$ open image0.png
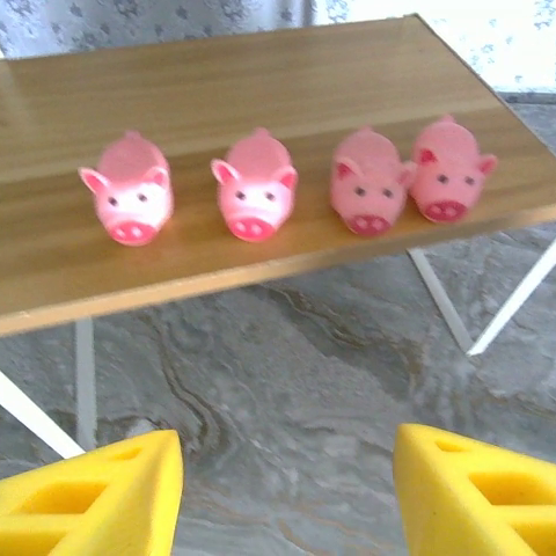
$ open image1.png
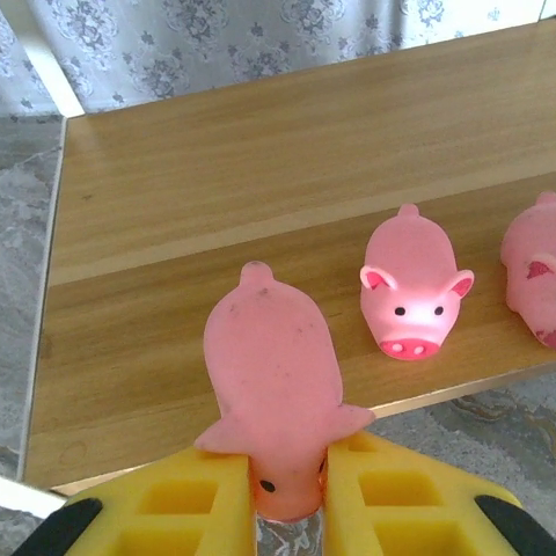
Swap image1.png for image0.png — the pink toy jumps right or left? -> Left.
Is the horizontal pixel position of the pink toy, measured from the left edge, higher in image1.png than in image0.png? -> Yes.
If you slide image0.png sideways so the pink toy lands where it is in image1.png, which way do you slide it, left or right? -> Right.
